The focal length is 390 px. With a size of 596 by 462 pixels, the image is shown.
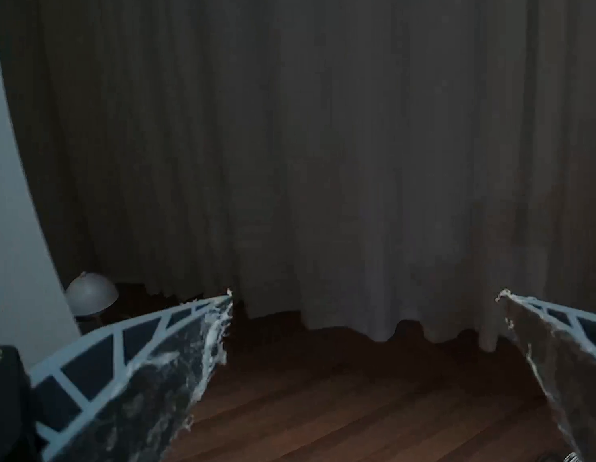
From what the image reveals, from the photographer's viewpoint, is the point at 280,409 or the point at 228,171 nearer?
the point at 280,409

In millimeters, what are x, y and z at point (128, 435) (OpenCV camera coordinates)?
(-33, 39, 76)

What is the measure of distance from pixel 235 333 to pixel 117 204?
2.456 ft

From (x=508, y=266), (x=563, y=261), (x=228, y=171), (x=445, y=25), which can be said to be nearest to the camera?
(x=445, y=25)

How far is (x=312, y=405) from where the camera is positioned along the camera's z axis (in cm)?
113.3

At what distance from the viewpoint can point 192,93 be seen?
130.9cm

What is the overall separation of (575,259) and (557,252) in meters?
0.057

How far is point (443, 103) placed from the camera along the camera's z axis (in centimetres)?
98.0

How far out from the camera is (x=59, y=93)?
5.305ft

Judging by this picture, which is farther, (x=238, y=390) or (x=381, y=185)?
(x=238, y=390)

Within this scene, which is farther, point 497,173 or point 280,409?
point 280,409

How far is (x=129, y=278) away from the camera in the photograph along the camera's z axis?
1.869 meters

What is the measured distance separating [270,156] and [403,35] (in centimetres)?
56.1

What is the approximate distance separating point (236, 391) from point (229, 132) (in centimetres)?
80.7

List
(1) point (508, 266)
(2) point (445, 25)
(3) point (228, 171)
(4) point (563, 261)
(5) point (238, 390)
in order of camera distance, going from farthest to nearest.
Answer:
(3) point (228, 171) → (5) point (238, 390) → (1) point (508, 266) → (4) point (563, 261) → (2) point (445, 25)

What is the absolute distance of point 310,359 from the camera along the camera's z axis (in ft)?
4.249

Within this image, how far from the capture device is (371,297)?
1297 mm

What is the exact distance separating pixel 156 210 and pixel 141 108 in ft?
1.304

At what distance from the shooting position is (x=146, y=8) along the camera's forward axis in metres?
1.280

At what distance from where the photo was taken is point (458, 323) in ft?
4.136

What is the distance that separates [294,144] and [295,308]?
0.636m

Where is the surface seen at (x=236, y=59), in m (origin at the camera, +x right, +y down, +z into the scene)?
(-0.202, -0.526, 1.196)

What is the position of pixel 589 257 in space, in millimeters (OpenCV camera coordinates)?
(827, 91, 975)
